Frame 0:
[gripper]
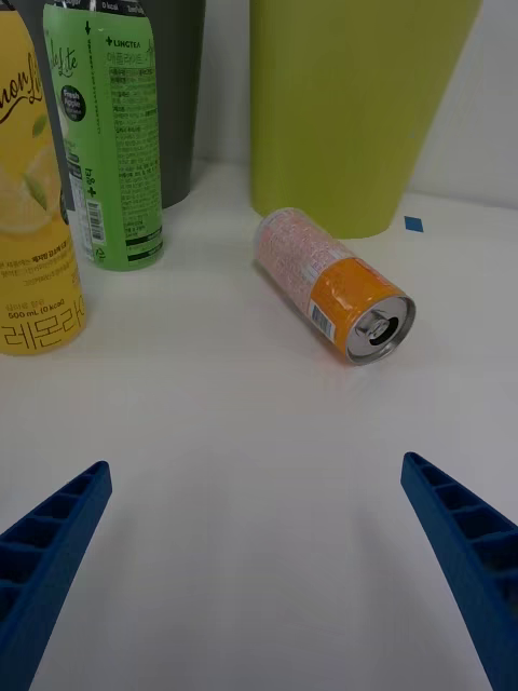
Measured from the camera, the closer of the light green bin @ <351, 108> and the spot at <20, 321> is the spot at <20, 321>.
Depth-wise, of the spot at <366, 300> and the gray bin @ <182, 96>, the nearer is the spot at <366, 300>.
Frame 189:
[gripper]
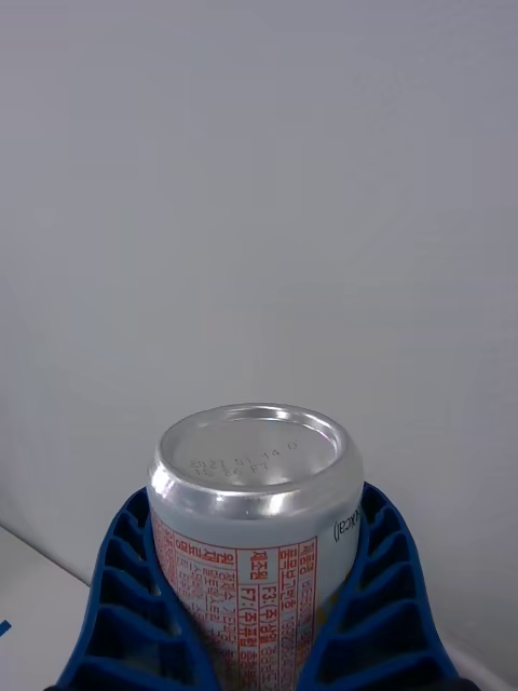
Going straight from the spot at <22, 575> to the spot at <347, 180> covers 64.5 cm.
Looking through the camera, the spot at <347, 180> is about 21.5 cm away.
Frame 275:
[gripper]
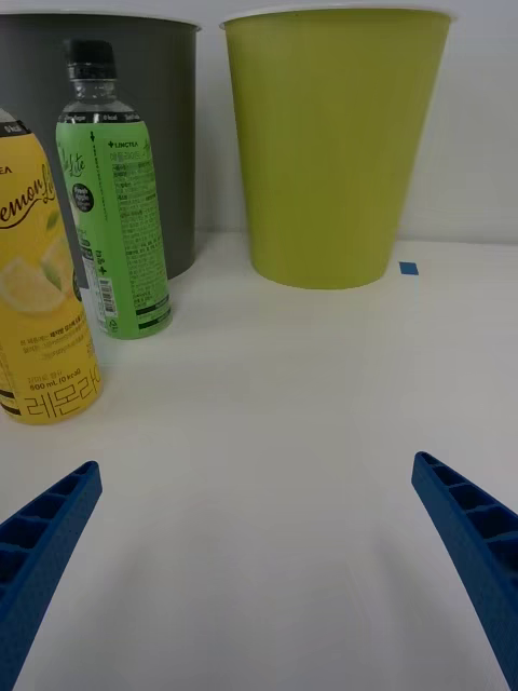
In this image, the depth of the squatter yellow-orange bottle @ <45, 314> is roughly 23.3 cm.
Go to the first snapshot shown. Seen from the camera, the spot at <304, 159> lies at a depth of 37.0 cm.
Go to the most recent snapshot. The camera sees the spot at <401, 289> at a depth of 43.5 cm.
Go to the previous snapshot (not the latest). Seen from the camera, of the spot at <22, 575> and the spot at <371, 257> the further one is the spot at <22, 575>.
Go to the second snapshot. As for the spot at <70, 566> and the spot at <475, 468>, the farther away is the spot at <70, 566>.
